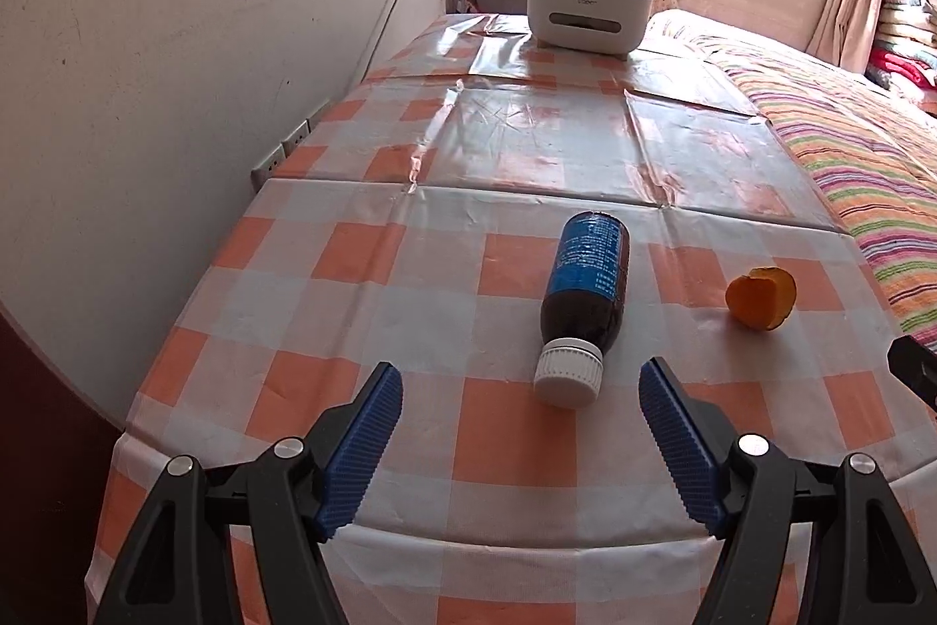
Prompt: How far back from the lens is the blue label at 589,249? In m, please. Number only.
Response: 0.219

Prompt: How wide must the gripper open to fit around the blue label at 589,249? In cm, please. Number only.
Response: 3.5

